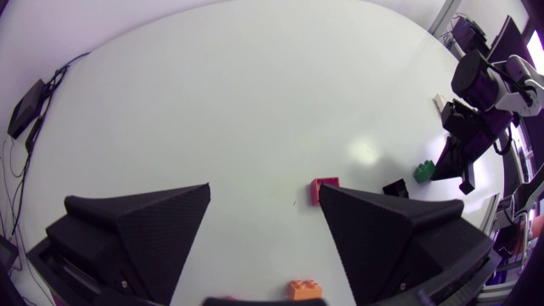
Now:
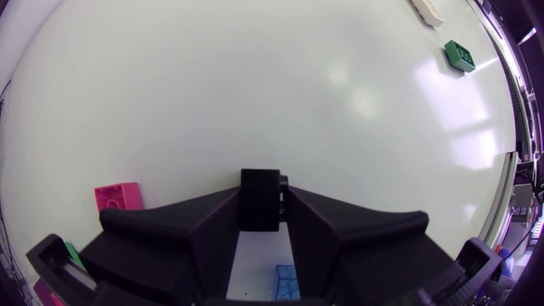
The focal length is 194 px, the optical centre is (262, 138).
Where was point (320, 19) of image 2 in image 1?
[398, 118]
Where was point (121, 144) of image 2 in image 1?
[318, 159]
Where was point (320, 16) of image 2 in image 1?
[398, 116]
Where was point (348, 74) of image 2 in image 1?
[408, 146]
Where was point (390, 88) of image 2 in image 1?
[423, 154]
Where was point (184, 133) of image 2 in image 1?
[355, 161]
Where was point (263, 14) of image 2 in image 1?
[378, 111]
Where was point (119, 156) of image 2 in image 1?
[316, 166]
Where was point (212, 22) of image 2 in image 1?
[358, 109]
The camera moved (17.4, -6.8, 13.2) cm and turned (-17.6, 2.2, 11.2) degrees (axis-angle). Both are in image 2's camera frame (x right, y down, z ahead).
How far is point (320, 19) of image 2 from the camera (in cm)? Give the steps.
Same point in image 1: (398, 118)
Lens distortion: too large to triangulate
Depth by eye ~ 14.6 cm
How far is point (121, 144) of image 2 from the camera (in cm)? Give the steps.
Same point in image 1: (318, 159)
Lens distortion: too large to triangulate
Depth by eye ~ 12.2 cm
